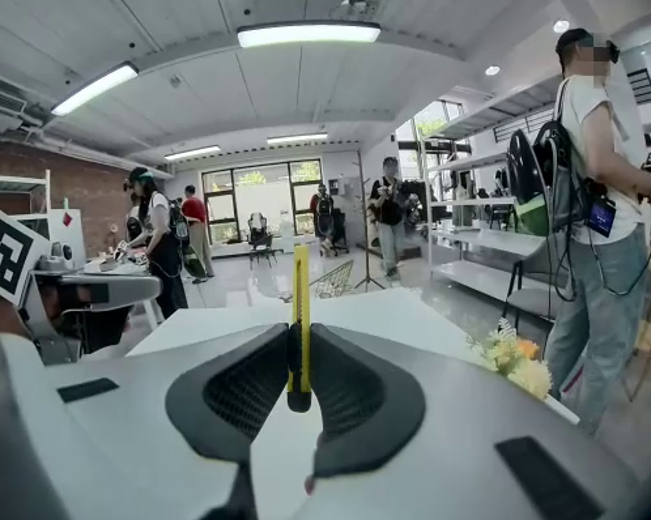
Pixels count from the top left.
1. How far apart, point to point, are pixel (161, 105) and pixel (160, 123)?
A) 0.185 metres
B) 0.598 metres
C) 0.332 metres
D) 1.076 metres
B
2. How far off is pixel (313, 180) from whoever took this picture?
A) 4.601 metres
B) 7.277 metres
A
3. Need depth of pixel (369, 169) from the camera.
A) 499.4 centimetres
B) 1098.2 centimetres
A
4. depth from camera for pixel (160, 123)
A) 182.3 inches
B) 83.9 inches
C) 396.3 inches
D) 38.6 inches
B
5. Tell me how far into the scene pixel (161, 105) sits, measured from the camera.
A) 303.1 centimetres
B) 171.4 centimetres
B
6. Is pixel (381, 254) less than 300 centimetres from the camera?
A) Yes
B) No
B
